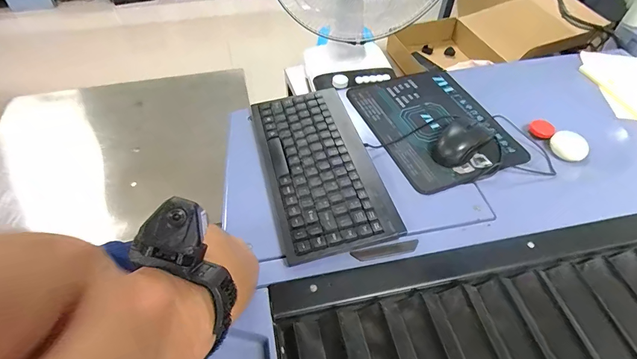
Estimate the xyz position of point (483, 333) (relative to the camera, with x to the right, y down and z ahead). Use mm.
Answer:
(181, 169, 379)

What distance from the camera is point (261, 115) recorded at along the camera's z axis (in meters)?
0.554

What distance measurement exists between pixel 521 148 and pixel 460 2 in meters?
0.974

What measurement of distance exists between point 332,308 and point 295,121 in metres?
0.287

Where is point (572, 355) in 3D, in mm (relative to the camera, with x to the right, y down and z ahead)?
(272, 188, 369)

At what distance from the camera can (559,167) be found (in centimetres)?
53.3

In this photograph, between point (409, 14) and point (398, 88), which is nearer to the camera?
point (398, 88)

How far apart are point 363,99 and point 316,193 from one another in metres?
0.242

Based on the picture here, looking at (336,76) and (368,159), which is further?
(336,76)

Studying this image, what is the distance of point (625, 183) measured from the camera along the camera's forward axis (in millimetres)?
513

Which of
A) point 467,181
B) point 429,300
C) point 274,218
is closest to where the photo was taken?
point 429,300

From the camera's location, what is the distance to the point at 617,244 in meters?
0.444

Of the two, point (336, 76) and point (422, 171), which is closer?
point (422, 171)

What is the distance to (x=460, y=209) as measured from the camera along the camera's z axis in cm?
46.5

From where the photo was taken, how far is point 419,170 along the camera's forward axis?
0.505 metres

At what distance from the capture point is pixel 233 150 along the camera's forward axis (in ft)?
1.838

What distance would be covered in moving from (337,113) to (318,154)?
9.6 centimetres

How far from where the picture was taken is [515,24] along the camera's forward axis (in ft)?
4.065

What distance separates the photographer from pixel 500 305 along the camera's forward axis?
39.6 cm

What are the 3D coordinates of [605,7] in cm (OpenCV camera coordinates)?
(102.6, -61.5, 123.4)

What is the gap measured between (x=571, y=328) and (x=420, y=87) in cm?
43.2

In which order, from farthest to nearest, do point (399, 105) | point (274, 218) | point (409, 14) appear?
1. point (409, 14)
2. point (399, 105)
3. point (274, 218)

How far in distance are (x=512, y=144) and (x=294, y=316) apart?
433 mm
